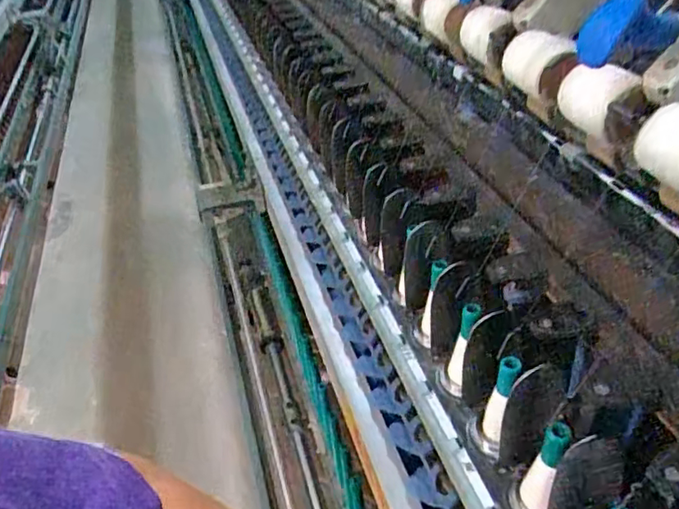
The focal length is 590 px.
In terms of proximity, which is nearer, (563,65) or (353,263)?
(563,65)

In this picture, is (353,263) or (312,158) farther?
(312,158)

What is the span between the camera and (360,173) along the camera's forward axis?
83.9 centimetres

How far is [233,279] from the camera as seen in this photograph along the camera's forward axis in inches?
73.64

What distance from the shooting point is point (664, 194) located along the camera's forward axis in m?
0.34

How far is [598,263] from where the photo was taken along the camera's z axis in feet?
1.52

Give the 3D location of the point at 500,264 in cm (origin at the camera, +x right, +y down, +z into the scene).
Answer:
(14.7, 0.9, 53.6)

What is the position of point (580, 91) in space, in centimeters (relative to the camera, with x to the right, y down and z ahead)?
(14.2, -9.6, 34.8)

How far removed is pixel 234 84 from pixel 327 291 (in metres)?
1.32

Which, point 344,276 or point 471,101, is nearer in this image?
point 471,101

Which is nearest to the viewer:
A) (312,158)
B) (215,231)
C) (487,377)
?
(487,377)

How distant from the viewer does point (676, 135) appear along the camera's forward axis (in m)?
0.30

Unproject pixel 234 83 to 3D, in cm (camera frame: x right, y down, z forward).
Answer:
(-38.5, -62.9, 216.7)

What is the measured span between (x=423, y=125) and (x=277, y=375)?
3.724 feet

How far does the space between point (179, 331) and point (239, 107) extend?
2.824 ft

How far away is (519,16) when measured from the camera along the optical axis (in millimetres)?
435

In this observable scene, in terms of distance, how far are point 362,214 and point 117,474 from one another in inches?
23.23

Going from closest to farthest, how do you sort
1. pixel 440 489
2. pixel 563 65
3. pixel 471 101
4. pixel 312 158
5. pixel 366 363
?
pixel 563 65 → pixel 471 101 → pixel 440 489 → pixel 366 363 → pixel 312 158

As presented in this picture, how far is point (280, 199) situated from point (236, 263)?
0.39 metres

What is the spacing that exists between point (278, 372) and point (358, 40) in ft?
3.40

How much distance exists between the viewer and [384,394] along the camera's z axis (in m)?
0.86

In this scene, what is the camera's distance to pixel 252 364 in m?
1.79

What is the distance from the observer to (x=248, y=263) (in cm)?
179.6
